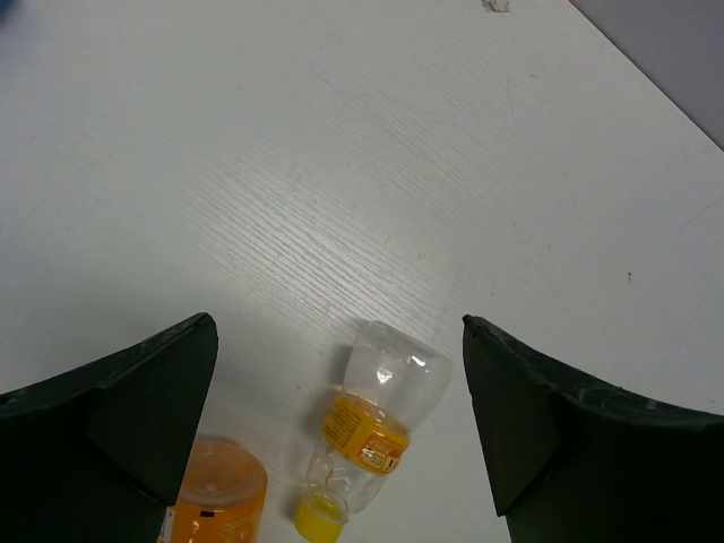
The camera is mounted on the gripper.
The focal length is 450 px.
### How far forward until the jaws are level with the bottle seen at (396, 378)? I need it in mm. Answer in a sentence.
Along where the gripper points, the separation between its tips and the bottle seen at (396, 378) is 61 millimeters.

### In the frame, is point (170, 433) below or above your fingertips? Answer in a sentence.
Point (170, 433) appears below the fingertips in the frame.

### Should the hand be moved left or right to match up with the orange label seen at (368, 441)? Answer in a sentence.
In this image, the orange label seen at (368, 441) sits on the gripper's right.

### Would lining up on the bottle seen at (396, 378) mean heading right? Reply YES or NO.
YES

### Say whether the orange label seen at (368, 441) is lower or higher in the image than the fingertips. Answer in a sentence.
The orange label seen at (368, 441) is lower in the image.

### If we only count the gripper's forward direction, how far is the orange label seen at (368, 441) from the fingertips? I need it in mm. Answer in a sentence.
Projected onto the approach axis, the distance from the fingertips to the orange label seen at (368, 441) comes to 11 millimeters.

